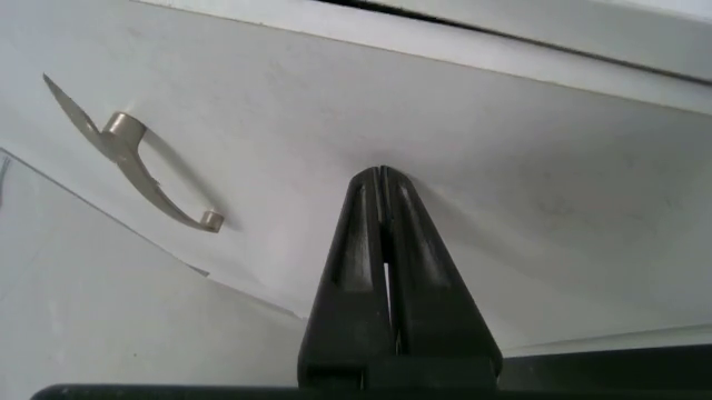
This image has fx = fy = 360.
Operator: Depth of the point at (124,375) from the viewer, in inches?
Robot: 33
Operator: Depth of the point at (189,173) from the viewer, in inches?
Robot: 11
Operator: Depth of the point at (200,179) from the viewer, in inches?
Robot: 11
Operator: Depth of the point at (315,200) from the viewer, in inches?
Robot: 10
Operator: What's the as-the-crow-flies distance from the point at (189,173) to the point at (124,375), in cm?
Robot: 80
